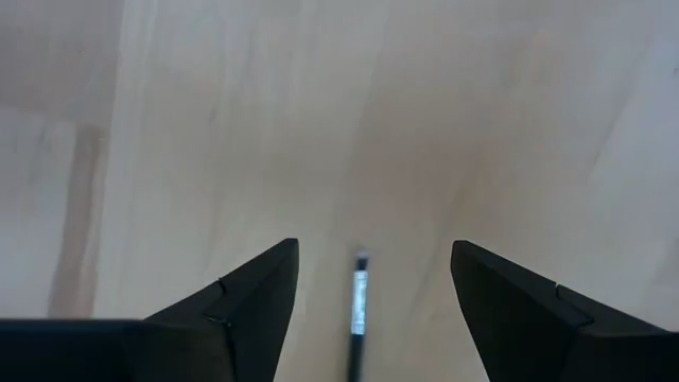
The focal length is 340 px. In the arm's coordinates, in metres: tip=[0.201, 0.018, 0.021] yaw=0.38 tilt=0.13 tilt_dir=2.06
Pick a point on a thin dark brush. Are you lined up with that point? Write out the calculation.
Thin dark brush: at (359, 302)
Spot straight below the gripper: (368, 221)
Error right in the image ≈ -0.004 m
Error up in the image ≈ -0.038 m
Image right, in the arm's axes = (cos(yaw), sin(yaw)) = (cos(0.38), sin(0.38)) = (0.929, 0.371)
Image up, in the arm's axes = (-sin(yaw), cos(yaw)) = (-0.371, 0.929)
Move = error right · image right + error up · image up = -0.004 · (0.929, 0.371) + (-0.038) · (-0.371, 0.929) = (0.010, -0.037) m
Target = tip + move = (0.201, 0.018) + (0.010, -0.037) = (0.211, -0.019) m
Distance to move = √(0.010² + (-0.037)²) = 0.038 m
Lined up (within 0.02 m)? 0.038 ≥ 0.02, so no
